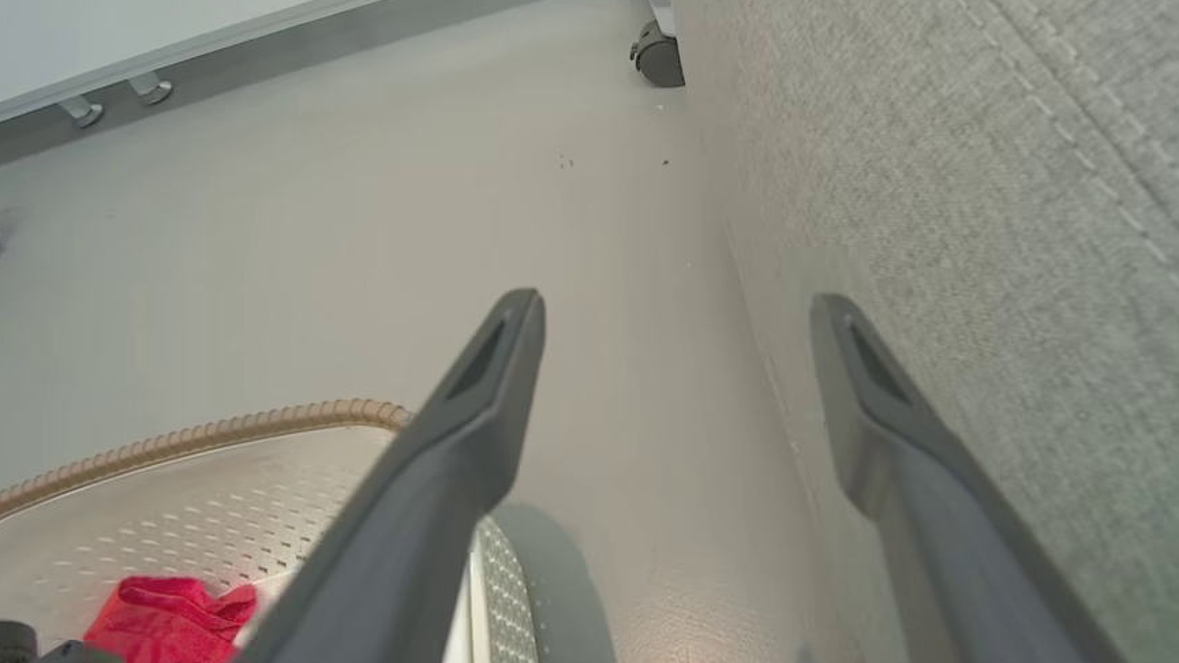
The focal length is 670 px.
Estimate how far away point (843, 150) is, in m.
0.159
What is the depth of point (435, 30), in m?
0.745
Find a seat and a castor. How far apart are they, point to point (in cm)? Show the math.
Seat: pixel (1074, 109), depth ≈ 11.0 cm
Castor: pixel (659, 56), depth ≈ 60.1 cm
Offset across the image ≈ 16.6 cm
Depth offset = 60.1 − 11.0 = 49.1 cm
Distance = √(offset across the image² + depth offset²) = √(16.6² + 49.1²) = 51.8 cm
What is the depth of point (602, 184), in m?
0.561
